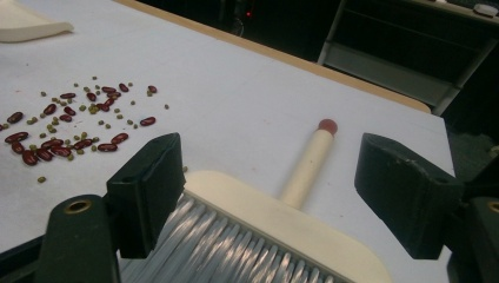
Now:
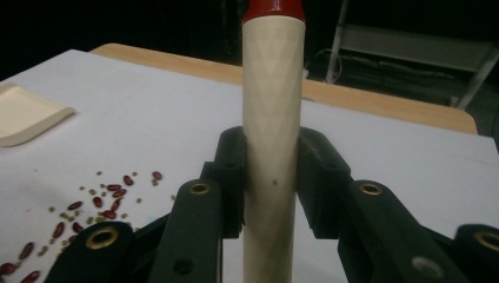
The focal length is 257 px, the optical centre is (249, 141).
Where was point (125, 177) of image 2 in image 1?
[120, 85]
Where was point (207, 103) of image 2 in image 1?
[205, 51]
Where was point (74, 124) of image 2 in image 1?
[71, 39]
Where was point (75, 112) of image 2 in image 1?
[73, 31]
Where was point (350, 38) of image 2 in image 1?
[334, 55]
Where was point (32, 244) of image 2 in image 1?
[21, 114]
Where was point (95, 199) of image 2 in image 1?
[89, 95]
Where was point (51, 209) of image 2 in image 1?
[42, 94]
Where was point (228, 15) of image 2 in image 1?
[226, 11]
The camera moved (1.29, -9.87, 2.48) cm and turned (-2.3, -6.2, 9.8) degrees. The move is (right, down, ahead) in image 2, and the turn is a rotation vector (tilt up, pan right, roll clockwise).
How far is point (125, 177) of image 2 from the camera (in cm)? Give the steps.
Same point in image 1: (120, 85)
Lens distortion: small
Without the rotation = (120, 85) rotated by (2.3, 6.2, -9.8) degrees = (144, 97)
Shift in y = 97 - 177 = -80 px
Pixels from centre = 97 - 141 = -44 px
Depth = (focal length × move down - pixels from centre × move ahead) / shift = (257 × (-9.87) - (-44) × 2.48) / (-80) = (-2536.59 - (-109.12)) / (-80) = -2427.47 / (-80) = 30.3 cm
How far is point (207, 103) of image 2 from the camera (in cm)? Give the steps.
Same point in image 1: (205, 51)
Lens distortion: small
Without the rotation = (205, 51) rotated by (2.3, 6.2, -9.8) degrees = (217, 47)
Shift in y = 47 - 103 = -56 px
Pixels from centre = 47 - 141 = -94 px
Depth = (focal length × move down - pixels from centre × move ahead) / shift = (257 × (-9.87) - (-94) × 2.48) / (-56) = (-2536.59 - (-233.12)) / (-56) = -2303.47 / (-56) = 41.1 cm
